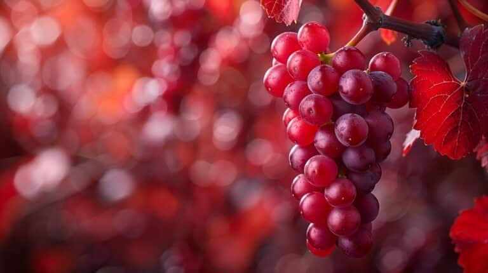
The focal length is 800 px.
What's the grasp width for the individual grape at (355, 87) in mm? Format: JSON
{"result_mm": 22}

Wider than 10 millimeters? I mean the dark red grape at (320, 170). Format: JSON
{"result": true}

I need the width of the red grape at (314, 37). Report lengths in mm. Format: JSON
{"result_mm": 21}

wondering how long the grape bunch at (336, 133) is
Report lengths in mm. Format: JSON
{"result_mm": 145}

